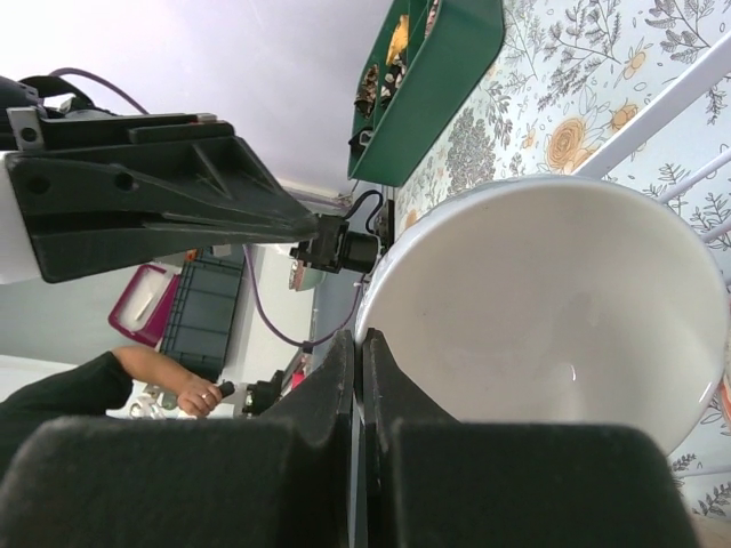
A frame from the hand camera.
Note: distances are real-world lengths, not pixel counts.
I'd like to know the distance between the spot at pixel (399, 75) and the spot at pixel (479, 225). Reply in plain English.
In the real scene, the spot at pixel (399, 75) and the spot at pixel (479, 225) are separated by 54.1 cm, point to point.
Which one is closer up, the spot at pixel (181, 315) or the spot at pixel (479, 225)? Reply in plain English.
For the spot at pixel (181, 315) versus the spot at pixel (479, 225), closer to the camera is the spot at pixel (479, 225).
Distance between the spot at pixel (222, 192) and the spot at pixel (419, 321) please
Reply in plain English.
The actual distance between the spot at pixel (222, 192) and the spot at pixel (419, 321) is close to 11.2 cm.
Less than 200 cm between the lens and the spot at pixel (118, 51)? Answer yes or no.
Yes.
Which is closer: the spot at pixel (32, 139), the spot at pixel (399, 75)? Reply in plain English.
Comparing how far the spot at pixel (32, 139) and the spot at pixel (399, 75) are from the camera, the nearer is the spot at pixel (32, 139).
